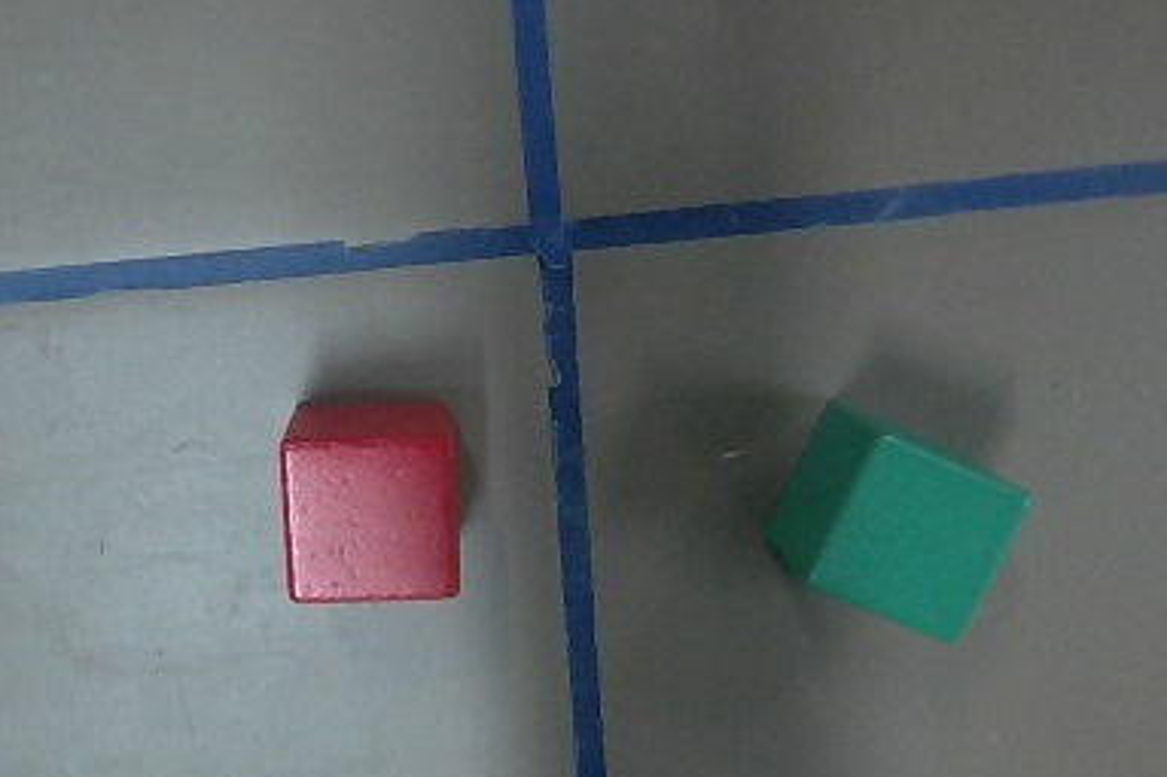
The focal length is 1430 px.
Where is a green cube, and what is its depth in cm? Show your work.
Pixel: (891, 525)
Opposite edges: (792, 478), (996, 574)
Size in the image = sqrt((996 - 792)**2 + (574 - 478)**2) = 225 px
Physical size ~ 6.3 cm
Depth = focal length * physical size / size in the image = 1430 * 6.3 / 225 = 40.0 cm
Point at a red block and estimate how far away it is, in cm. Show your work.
Pixel: (370, 470)
Opposite edges: (284, 502), (458, 502)
Size in the image = 458 - 284 = 174 px
Physical size ~ 4.8 cm
Depth = focal length * physical size / size in the image = 1430 * 4.8 / 174 = 39.4 cm
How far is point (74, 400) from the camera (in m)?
0.44
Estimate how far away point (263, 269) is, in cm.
43.0
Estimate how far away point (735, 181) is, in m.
0.42
